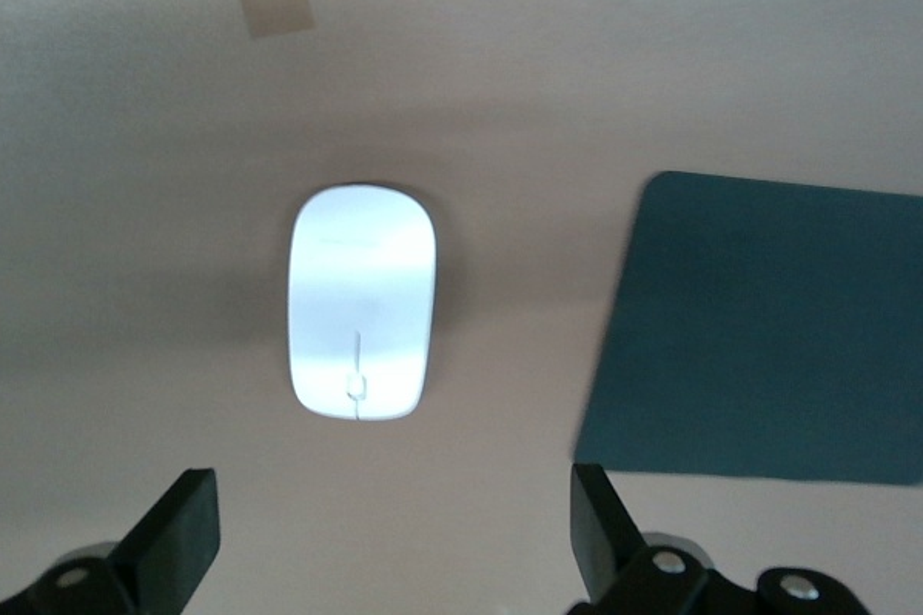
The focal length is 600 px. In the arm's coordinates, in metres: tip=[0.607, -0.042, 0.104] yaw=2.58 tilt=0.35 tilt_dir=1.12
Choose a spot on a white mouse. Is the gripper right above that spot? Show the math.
White mouse: at (364, 322)
Spot straight below the gripper: (400, 305)
Gap right in the picture ≈ -0.015 m
Gap up in the picture ≈ -0.007 m
Picture right, in the arm's axes = (cos(yaw), sin(yaw)) = (cos(2.58), sin(2.58)) = (-0.846, 0.533)
Picture up, in the arm's axes = (-sin(yaw), cos(yaw)) = (-0.533, -0.846)
Move = gap right × picture right + gap up × picture up = -0.015 × (-0.846, 0.533) + (-0.007) × (-0.533, -0.846) = (0.016, -0.002) m
Target = tip + move = (0.607, -0.042) + (0.016, -0.002) = (0.623, -0.044) m
Length of the move = √(0.016² + (-0.002)²) = 0.016 m
Lined up (within 0.02 m)? 0.016 < 0.02, so yes
